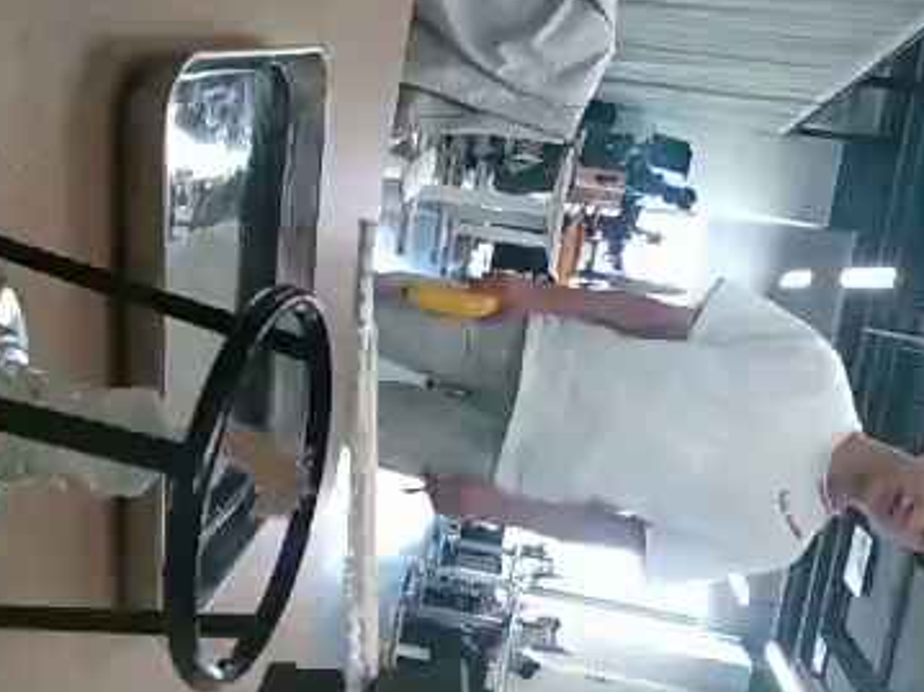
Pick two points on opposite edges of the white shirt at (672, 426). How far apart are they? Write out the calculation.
Actual span ≈ 56.3 cm
Opposite edges: (521, 377), (824, 475)
Span in pixels = sqrt((824 - 521)^2 + (475 - 377)^2) = 318 px
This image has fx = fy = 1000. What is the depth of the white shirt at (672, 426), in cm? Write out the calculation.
Distance = focal length * actual span / span in pixels = 1000 * 56.3 / 318 = 177.0 cm
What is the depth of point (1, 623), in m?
0.24
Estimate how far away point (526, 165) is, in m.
5.30
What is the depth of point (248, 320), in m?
0.18
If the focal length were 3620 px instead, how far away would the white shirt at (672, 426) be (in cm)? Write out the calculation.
Distance = focal length * actual span / span in pixels = 3620 * 56.3 / 318 = 640.9 cm
